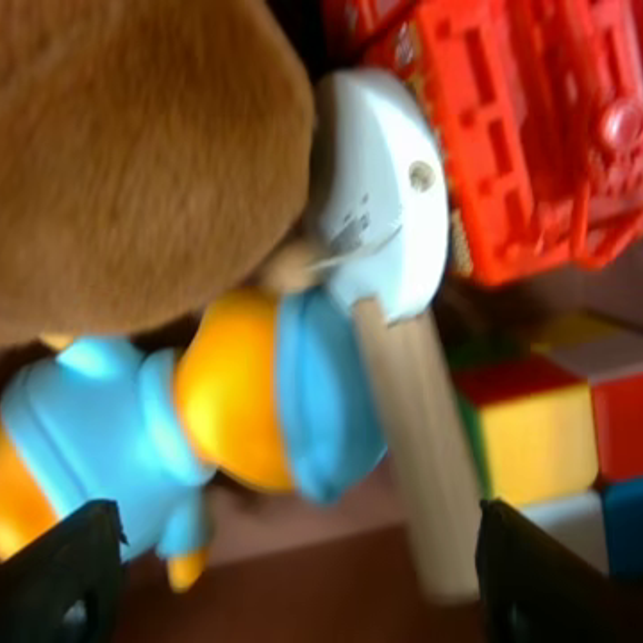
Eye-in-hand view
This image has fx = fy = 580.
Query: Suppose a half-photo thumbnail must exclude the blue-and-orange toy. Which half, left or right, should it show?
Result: right
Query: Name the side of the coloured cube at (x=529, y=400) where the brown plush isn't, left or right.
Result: right
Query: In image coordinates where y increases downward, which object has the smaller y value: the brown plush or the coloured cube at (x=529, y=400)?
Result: the brown plush
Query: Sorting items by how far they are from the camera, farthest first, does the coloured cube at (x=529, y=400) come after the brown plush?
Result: no
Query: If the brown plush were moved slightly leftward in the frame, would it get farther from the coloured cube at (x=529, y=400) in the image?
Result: yes
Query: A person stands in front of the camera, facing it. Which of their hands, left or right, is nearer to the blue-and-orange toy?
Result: right
